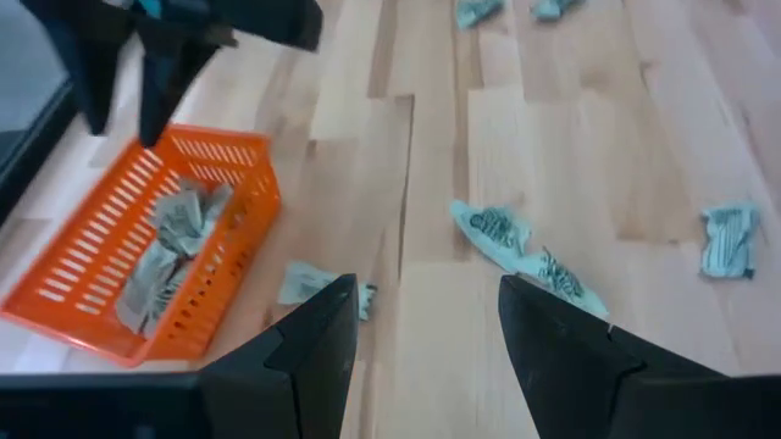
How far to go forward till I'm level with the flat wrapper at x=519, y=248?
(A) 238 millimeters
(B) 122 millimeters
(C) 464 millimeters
(B) 122 millimeters
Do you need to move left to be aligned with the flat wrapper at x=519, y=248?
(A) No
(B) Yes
(A) No
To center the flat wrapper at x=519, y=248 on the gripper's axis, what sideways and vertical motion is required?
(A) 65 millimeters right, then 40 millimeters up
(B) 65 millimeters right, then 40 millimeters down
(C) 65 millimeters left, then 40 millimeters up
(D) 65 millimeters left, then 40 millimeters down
(B) 65 millimeters right, then 40 millimeters down
